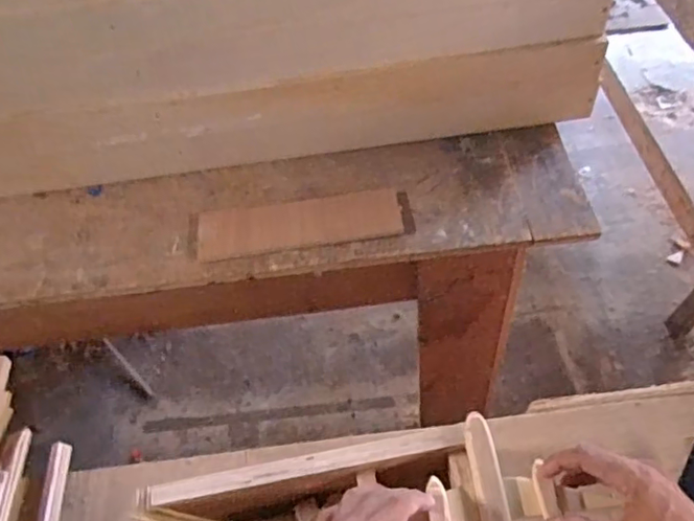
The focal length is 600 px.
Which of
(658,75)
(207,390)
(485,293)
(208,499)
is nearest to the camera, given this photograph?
(208,499)

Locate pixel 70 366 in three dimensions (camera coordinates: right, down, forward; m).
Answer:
(-0.645, 0.247, 1.396)

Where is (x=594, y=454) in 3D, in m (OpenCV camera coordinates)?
(0.185, 0.145, 0.449)

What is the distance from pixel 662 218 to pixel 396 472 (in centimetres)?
142.9

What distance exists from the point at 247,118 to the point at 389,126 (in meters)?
0.205

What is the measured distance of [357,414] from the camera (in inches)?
53.43

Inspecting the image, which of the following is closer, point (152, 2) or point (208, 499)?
point (208, 499)

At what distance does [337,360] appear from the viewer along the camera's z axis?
57.02 inches

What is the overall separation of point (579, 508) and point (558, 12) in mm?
599

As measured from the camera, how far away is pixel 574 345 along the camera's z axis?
144.9 centimetres

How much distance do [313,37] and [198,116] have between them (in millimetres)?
192

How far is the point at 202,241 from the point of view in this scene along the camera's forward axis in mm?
794

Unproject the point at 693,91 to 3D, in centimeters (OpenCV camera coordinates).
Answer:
(112.0, -54.6, 193.6)

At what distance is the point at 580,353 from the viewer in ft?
4.704

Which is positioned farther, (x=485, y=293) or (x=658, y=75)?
(x=658, y=75)

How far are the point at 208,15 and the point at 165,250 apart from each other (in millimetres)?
299

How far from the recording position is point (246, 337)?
150.2 cm

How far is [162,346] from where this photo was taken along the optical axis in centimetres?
146.9

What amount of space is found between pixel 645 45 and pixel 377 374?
1.522m

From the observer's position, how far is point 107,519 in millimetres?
581

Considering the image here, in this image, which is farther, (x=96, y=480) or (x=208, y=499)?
(x=96, y=480)

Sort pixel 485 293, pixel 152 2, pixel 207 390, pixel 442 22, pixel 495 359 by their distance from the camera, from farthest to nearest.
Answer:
pixel 207 390, pixel 495 359, pixel 485 293, pixel 442 22, pixel 152 2

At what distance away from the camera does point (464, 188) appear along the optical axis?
83.3 centimetres
